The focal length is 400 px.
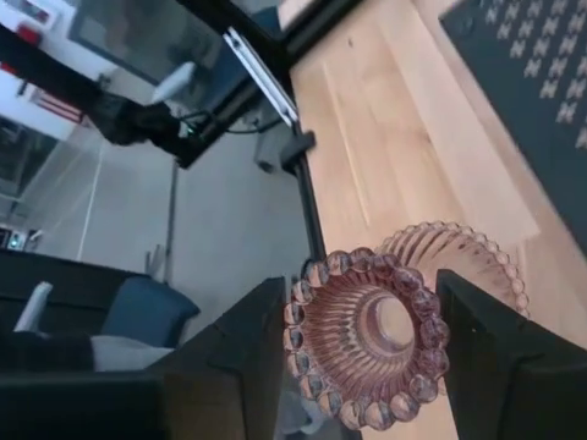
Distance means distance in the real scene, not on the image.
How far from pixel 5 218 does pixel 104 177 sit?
2.017 m

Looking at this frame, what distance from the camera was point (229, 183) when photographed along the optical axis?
224.8cm

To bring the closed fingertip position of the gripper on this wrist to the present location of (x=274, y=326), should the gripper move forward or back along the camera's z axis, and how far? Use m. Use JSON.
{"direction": "back", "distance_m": 0.025}

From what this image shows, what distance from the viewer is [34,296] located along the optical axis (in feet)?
4.350

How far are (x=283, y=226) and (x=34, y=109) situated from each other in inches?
186.21

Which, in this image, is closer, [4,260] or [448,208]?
[448,208]

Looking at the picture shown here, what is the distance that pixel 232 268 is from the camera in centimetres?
195.2

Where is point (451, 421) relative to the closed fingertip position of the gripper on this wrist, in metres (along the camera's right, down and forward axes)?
(0.099, 0.128, 0.172)

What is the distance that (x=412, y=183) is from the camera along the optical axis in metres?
0.377

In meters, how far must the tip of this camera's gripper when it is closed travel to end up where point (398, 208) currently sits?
0.287

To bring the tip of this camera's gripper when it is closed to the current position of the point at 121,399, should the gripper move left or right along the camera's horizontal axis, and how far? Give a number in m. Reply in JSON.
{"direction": "left", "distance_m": 0.033}

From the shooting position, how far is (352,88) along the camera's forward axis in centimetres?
49.2

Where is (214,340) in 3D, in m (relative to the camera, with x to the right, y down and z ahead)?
(-0.013, 0.021, 0.069)

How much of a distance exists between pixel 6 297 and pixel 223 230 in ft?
3.265

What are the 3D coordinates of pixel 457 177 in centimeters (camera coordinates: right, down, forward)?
(14.7, -3.8, 34.4)

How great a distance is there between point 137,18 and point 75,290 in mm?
1326

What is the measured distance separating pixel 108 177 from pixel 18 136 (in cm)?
202.9

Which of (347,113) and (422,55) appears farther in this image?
(347,113)

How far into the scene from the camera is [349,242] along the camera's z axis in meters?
0.412

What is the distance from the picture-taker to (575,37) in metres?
0.171

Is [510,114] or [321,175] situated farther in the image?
[321,175]

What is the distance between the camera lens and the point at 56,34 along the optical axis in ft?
15.846

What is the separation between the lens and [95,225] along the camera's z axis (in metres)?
3.741

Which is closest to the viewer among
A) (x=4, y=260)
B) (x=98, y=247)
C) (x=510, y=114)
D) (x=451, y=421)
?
(x=510, y=114)

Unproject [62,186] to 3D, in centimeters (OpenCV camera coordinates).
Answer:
(-294.8, -43.2, 525.1)

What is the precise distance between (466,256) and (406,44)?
1.222 ft

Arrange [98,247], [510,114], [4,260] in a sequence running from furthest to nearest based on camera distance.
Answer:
[98,247], [4,260], [510,114]
